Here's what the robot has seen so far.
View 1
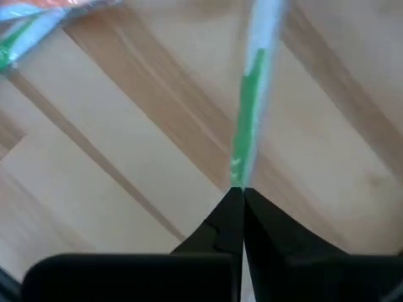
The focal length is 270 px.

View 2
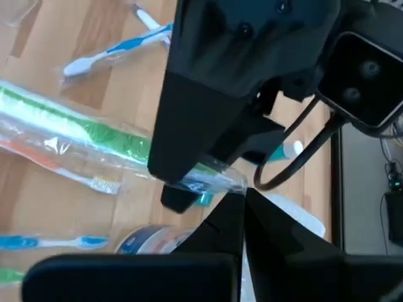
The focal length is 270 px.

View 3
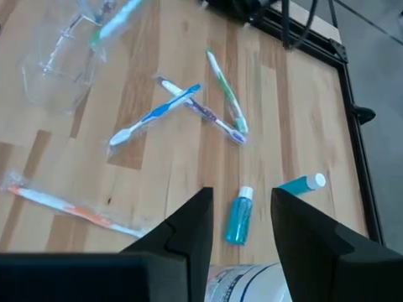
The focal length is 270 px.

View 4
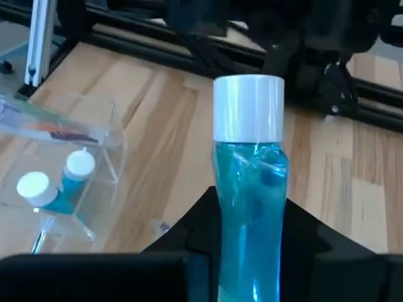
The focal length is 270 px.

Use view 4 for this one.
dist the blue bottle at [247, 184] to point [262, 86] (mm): 31
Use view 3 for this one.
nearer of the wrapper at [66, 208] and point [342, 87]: wrapper at [66, 208]
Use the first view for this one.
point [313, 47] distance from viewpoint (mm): 156
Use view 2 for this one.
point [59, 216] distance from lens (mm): 289
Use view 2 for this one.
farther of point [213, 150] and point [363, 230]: point [363, 230]
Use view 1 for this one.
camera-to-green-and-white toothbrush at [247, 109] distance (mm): 163
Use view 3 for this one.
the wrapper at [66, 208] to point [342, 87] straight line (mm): 706
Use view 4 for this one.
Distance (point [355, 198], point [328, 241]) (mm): 326
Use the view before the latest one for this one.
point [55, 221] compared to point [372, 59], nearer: point [55, 221]
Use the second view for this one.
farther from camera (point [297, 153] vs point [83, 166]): point [297, 153]
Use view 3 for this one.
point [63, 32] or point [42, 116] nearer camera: point [42, 116]
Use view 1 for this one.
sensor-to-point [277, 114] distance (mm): 163
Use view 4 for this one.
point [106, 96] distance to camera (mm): 399
